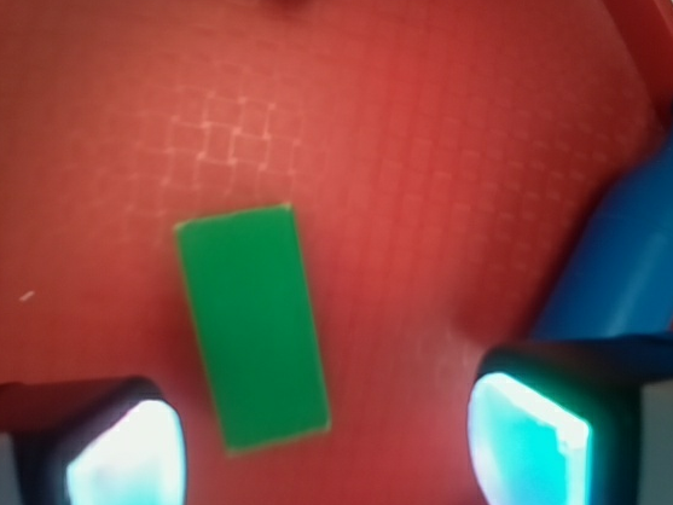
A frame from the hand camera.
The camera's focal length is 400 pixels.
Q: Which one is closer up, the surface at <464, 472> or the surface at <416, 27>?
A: the surface at <416, 27>
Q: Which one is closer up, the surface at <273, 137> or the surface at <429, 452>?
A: the surface at <273, 137>
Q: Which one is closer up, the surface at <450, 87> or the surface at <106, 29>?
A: the surface at <106, 29>
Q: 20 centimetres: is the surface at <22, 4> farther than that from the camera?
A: no
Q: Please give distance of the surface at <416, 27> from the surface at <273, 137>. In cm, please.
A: about 5.4 centimetres
